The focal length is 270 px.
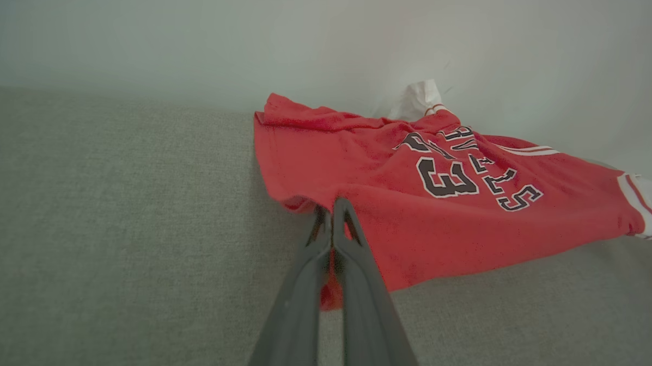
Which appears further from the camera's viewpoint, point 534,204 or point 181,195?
point 534,204

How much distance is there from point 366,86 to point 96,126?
326 millimetres

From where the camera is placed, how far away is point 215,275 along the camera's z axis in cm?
13.4

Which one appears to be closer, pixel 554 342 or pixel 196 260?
pixel 196 260

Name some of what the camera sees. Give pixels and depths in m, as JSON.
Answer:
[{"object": "pale wall", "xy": [198, 39], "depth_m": 0.302}]

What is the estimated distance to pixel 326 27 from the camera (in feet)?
1.041

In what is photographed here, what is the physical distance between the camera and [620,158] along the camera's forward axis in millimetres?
724

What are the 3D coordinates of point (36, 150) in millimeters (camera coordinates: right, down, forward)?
(-175, -20, 152)

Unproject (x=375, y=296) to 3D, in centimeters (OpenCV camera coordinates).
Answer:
(1.2, 2.7, 6.3)

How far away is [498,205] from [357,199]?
0.593 ft

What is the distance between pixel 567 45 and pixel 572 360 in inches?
18.47

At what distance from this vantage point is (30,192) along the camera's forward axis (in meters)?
0.135

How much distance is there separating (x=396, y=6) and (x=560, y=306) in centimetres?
34.1

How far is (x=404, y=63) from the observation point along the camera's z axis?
1.232 ft

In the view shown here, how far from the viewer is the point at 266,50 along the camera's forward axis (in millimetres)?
327

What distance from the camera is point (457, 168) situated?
0.257 m

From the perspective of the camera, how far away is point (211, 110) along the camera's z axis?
0.230m

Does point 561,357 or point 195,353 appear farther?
point 561,357
